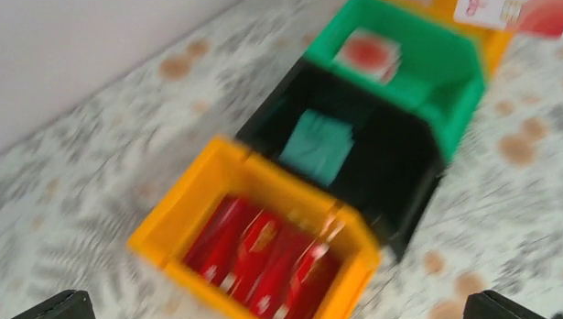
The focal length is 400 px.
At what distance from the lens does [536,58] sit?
1.700 feet

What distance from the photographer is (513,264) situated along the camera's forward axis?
1.275ft

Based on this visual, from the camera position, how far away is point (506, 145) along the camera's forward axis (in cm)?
45.3

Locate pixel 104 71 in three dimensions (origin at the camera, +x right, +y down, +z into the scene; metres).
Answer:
(-0.205, -0.101, 0.455)

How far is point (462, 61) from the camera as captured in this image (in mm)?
437

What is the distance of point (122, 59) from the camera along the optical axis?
462mm

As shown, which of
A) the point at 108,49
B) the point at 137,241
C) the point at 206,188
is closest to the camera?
the point at 137,241

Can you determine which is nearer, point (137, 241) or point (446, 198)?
point (137, 241)

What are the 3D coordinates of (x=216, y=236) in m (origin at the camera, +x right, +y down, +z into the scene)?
(-0.061, 0.072, 0.367)

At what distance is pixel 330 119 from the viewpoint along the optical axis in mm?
436

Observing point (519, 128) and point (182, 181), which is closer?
point (182, 181)

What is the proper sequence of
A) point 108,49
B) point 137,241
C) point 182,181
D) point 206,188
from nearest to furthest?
point 137,241
point 182,181
point 206,188
point 108,49

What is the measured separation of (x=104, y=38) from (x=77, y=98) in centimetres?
7.9

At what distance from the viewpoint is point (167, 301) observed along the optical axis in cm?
35.7

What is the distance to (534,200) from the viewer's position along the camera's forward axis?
0.42 meters

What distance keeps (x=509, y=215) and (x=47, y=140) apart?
1.643 feet

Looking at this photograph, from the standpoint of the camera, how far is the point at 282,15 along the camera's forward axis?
21.02 inches

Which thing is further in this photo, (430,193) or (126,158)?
(126,158)

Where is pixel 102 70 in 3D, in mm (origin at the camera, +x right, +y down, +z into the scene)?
(-205, -102, 451)

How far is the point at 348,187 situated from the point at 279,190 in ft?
0.33

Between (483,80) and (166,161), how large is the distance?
360 mm

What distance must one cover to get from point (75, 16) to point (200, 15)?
0.543 ft

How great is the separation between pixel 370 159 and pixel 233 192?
0.15m
